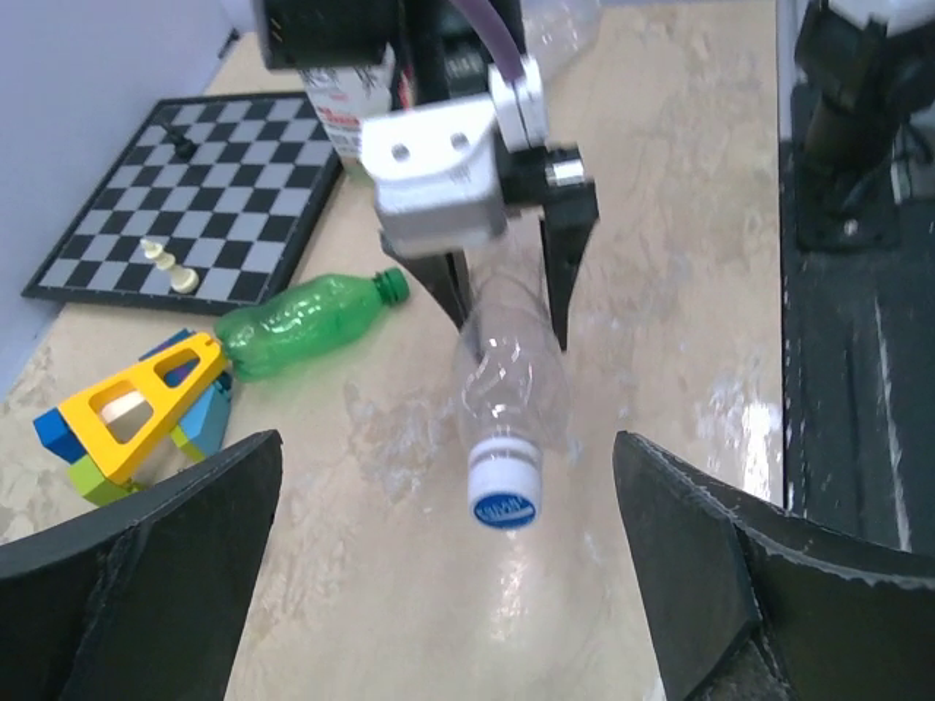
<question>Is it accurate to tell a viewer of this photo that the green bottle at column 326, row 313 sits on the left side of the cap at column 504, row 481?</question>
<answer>yes</answer>
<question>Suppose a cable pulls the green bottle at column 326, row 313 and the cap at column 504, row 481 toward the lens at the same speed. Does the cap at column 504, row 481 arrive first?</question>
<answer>yes</answer>
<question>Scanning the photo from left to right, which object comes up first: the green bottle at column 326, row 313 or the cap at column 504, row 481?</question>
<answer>the green bottle</answer>
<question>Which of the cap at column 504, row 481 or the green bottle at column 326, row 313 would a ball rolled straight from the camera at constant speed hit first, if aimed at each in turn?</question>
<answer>the cap</answer>
